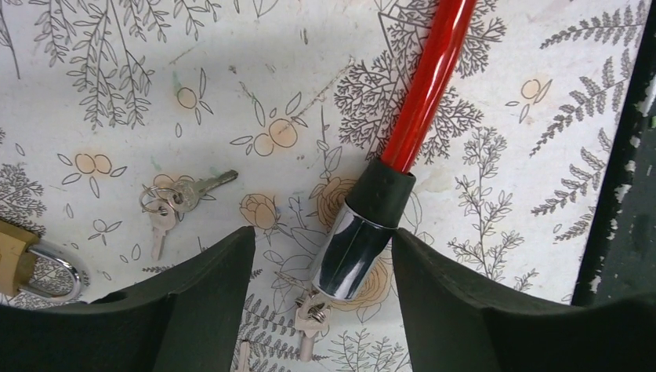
- Please report the distance between the lens and the brass padlock located at (30, 260). Answer in cm.
- 16.5 centimeters
- Pixel (138, 318) or the keys located at (175, 198), farther from camera?
- the keys located at (175, 198)
- Seen from the camera, which is farther off, the chrome barrel located at (355, 249) or pixel (306, 274)?
- pixel (306, 274)
- Is the separation between pixel (93, 78) and the camera under 30 centimeters? Reply YES or NO.
- YES
- If you measured straight from the brass padlock located at (30, 260) to pixel (300, 84) with a ruler, what would you get (cm)?
- 16.0 centimeters
- What distance separates pixel (224, 24) from the camera (cm)?
- 12.9 centimeters
